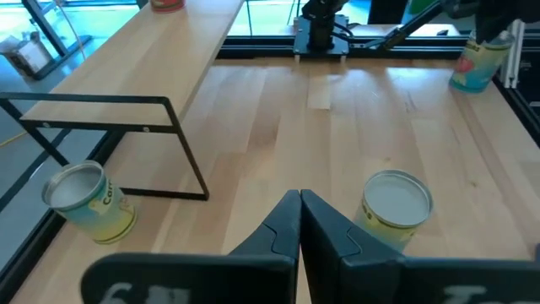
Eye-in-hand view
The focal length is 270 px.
the blue-labelled can near (81,194) L/R of the fingertips ... left
the yellowish can near (396,206) side relative to gripper (left/right) ... right
TCP to the yellowish can near (396,206) along tool axis ... 14.6 centimetres
forward distance from the fingertips along the gripper's axis to the blue-labelled can near (81,194) ... 18.5 centimetres
